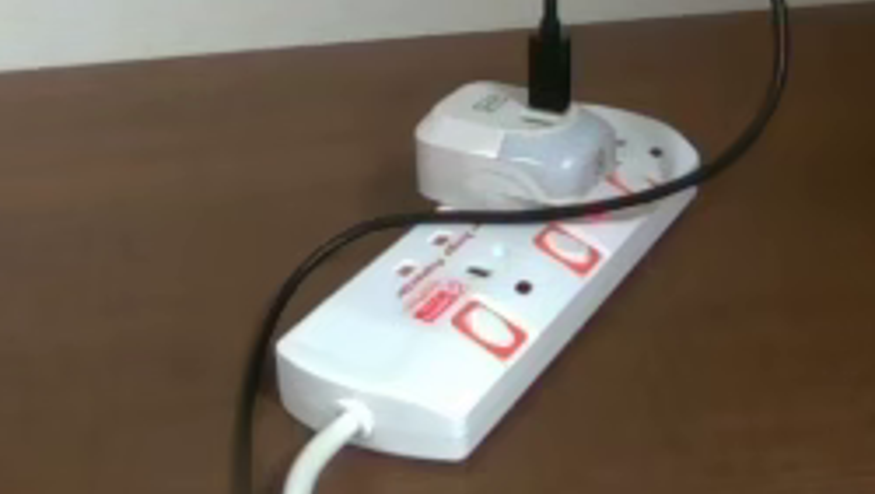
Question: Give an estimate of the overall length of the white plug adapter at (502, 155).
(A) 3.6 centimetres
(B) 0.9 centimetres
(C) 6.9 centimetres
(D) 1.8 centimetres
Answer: C

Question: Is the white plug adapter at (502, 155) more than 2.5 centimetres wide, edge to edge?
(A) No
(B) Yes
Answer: B

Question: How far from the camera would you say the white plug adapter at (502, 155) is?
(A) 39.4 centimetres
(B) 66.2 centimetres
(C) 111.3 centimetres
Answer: A

